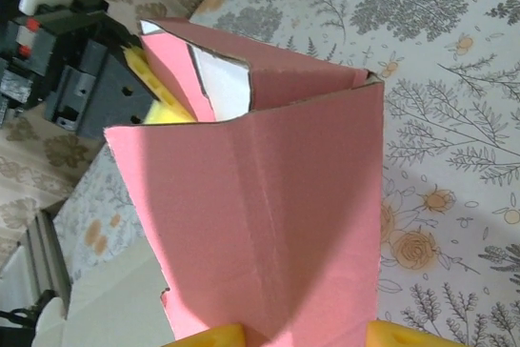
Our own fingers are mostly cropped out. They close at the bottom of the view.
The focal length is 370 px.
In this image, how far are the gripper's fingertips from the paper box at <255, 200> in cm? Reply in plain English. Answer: The separation between the fingertips and the paper box at <255, 200> measures 4.1 centimetres.
